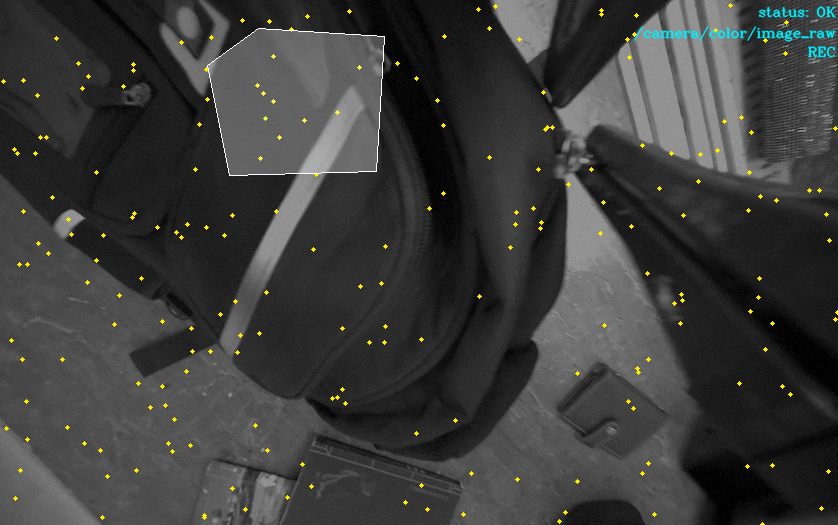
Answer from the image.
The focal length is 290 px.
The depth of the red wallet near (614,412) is 33.0cm.
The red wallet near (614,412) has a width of 10.4cm.
